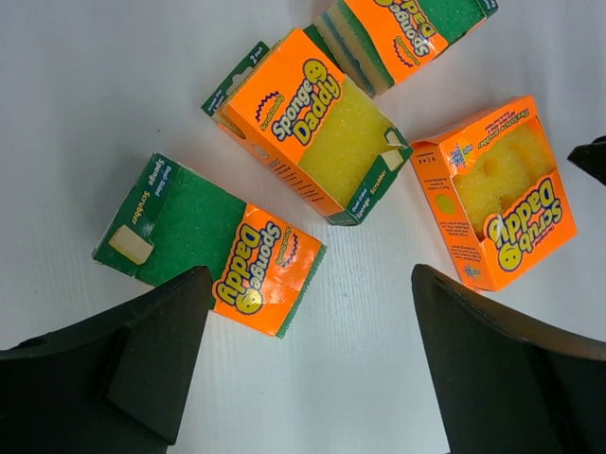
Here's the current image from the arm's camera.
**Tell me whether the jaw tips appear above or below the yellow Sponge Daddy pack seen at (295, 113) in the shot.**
below

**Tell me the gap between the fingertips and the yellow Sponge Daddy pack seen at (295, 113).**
12.3 cm

